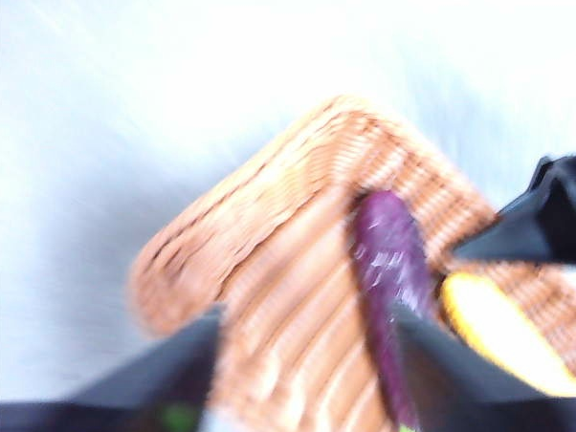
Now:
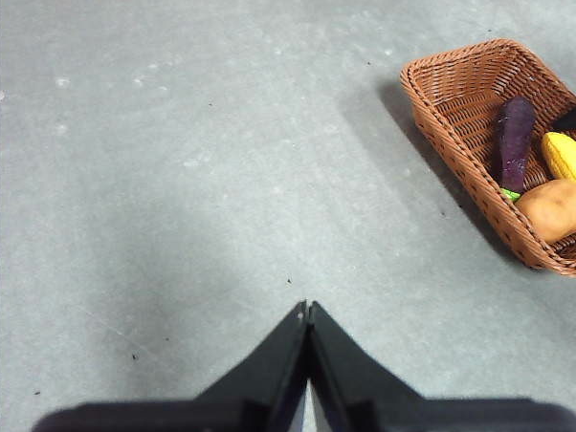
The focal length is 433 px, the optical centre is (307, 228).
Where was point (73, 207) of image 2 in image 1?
out of view
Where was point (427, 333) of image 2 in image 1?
hidden
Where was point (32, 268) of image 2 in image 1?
out of view
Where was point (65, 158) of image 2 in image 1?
out of view
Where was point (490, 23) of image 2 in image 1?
out of view
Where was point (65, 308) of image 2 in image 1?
out of view
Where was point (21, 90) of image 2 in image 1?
out of view
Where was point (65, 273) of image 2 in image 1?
out of view
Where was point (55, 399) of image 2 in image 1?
out of view
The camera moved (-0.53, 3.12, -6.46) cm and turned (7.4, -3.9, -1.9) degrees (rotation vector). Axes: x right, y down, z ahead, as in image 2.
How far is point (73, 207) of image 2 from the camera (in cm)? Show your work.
Same point in image 1: out of view, so can't triangulate
Depth by eye ~ 42.7 cm
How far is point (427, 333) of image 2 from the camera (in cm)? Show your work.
Same point in image 1: hidden, so can't triangulate
Depth by eye ~ 40.7 cm
